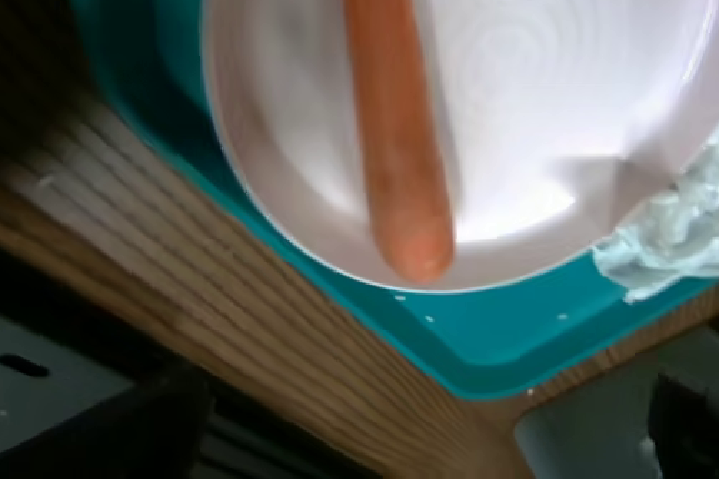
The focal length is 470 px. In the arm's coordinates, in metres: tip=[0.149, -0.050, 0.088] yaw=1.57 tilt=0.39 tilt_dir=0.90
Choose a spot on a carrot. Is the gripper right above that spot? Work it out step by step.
Carrot: at (402, 159)
Where the gripper would land: (346, 153)
Gap right in the image ≈ 0.013 m
Gap up in the image ≈ 0.011 m
Image right, in the arm's axes = (cos(yaw), sin(yaw)) = (cos(1.57), sin(1.57)) = (0.001, 1.000)
Image up, in the arm's axes = (-sin(yaw), cos(yaw)) = (-1.000, 0.001)
Move = gap right · image right + gap up · image up = 0.013 · (0.001, 1.000) + 0.011 · (-1.000, 0.001) = (-0.011, 0.013) m
New position = tip + move = (0.149, -0.050) + (-0.011, 0.013) = (0.138, -0.037) m
Length of the move = √((-0.011)² + 0.013²) = 0.017 m
Lined up (within 0.02 m)? 0.017 < 0.02, so yes
